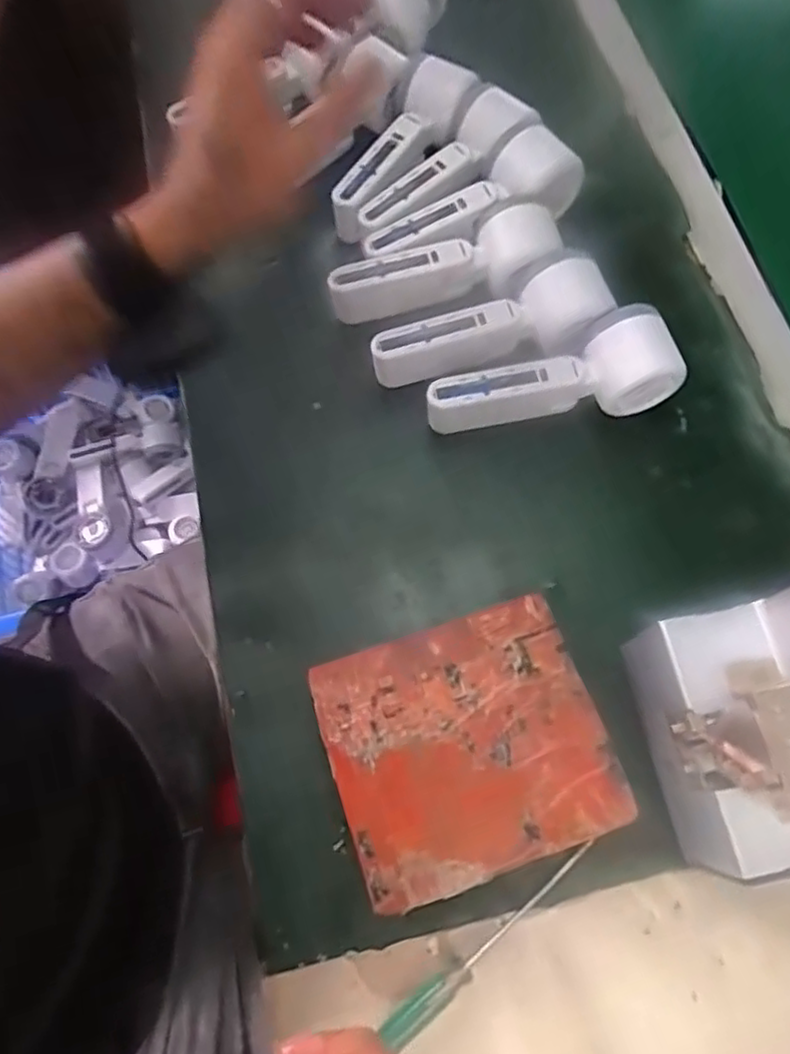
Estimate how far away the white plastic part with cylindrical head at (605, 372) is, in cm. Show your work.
Edge pixels: (435, 432), (674, 339)
Actual size ≈ 17.0 cm
Size in pixels = √((674 − 435)² + (432 − 339)²) = 256 px
Focal length ≈ 680 px
Depth = focal length × actual size ÷ size in pixels = 680 × 17.0 ÷ 256 = 45.2 cm
